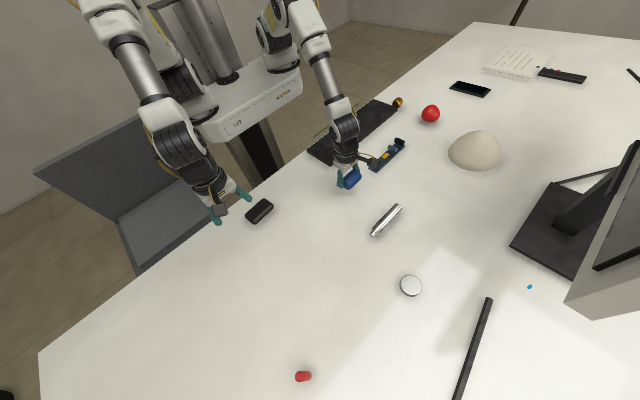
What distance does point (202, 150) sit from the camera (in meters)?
0.394

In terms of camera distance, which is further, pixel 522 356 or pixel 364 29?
pixel 364 29

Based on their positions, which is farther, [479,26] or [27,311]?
[27,311]

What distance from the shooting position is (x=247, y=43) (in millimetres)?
3025

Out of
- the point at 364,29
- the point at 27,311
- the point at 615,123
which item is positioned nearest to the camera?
the point at 615,123

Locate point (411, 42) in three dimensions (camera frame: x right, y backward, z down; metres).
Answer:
(1.235, -3.116, -2.126)

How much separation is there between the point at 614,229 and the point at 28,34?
136.24 inches

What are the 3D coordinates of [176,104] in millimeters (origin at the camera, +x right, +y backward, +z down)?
(-234, -377, -156)

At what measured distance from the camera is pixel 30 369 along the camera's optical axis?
1.378 meters

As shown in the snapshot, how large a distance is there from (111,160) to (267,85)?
35.68 inches

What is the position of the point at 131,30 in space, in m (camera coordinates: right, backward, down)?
(-0.291, -0.356, -0.262)

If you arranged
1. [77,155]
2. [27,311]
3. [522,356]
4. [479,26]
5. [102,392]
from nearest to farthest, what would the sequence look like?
[522,356], [102,392], [77,155], [479,26], [27,311]

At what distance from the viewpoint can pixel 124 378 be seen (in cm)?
58.2

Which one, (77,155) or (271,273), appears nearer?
(271,273)

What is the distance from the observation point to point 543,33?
1.244 meters

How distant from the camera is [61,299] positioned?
162.6 centimetres

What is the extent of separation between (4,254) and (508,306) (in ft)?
11.336

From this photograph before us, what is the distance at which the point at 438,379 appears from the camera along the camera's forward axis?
488 mm

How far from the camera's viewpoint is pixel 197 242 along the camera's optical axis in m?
0.792

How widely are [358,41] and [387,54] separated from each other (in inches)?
25.87

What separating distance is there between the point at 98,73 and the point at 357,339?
3.214m

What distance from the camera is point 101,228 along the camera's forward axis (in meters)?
1.973

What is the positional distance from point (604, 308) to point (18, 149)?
12.185 feet
